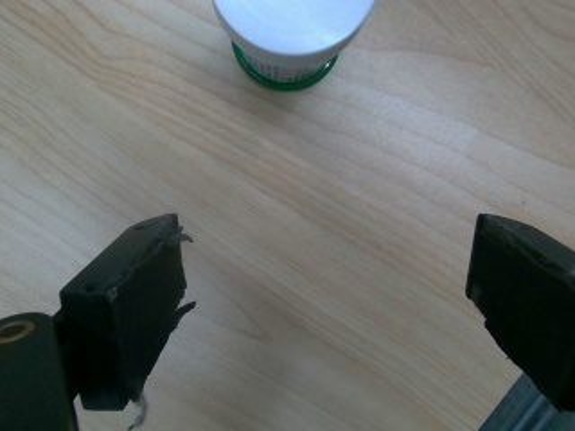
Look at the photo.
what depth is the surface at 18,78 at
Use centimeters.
Along the camera's viewing axis, the surface at 18,78 is 13.7 cm out.
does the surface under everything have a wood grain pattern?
yes, the surface has a light wood grain pattern.
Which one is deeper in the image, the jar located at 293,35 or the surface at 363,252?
Between the jar located at 293,35 and the surface at 363,252, the one that lies farther from the camera is the surface at 363,252.
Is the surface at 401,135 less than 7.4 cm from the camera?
no
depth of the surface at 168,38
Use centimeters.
From the viewpoint of this photo, the surface at 168,38 is 13.6 cm away.
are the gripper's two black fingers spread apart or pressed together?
the fingers are spread apart.
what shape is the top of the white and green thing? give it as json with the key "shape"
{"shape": "round"}
